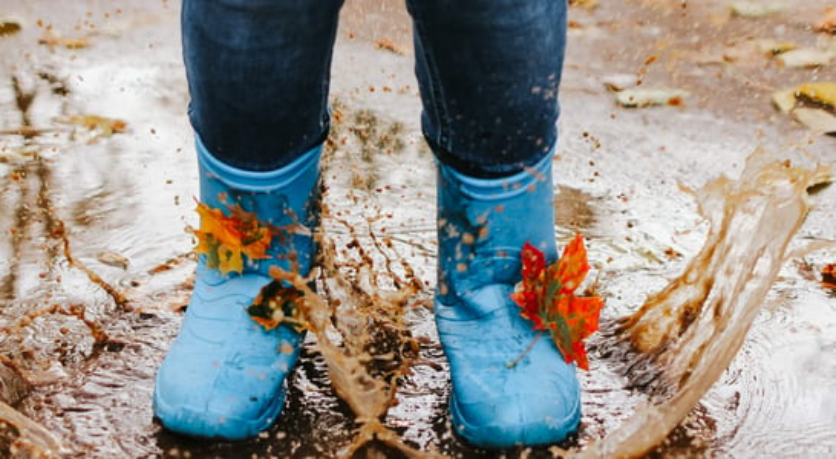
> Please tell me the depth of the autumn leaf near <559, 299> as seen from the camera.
Around 141.1 cm
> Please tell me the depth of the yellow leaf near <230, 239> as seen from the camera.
Around 141.6 cm
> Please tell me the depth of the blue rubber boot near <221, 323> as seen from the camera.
Around 142.5 cm
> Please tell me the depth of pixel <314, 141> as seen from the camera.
Around 141.1 cm
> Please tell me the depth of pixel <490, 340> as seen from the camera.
Around 141.8 cm
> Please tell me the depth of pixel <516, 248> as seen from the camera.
Around 141.7 cm
